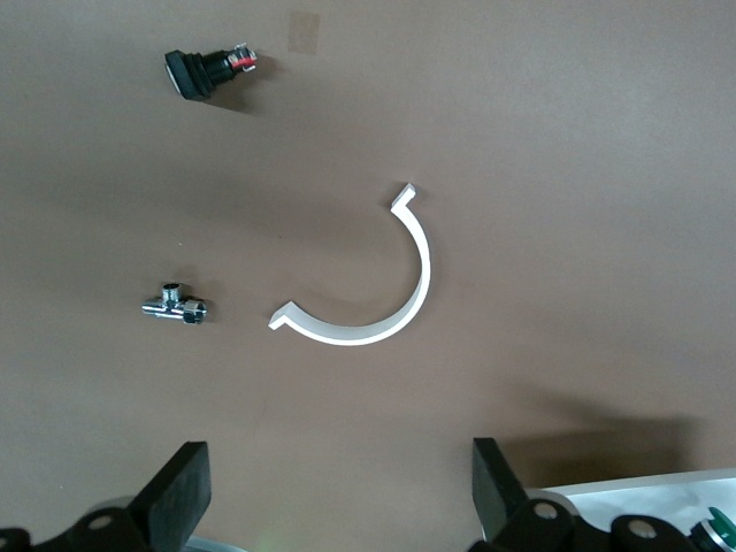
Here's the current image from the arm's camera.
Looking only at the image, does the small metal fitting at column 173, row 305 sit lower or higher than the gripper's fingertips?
higher
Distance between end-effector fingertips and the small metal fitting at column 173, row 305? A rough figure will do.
34 centimeters
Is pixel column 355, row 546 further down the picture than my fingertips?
yes
